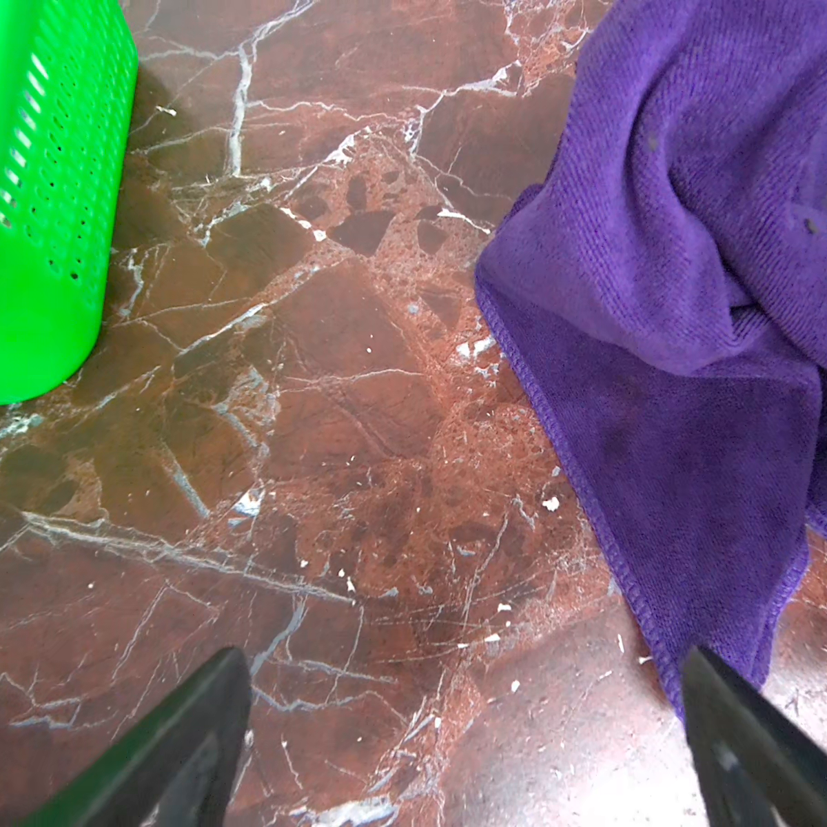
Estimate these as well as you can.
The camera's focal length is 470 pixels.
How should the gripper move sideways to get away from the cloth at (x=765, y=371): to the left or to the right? Left.
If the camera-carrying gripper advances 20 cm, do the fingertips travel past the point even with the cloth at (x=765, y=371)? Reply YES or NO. YES.
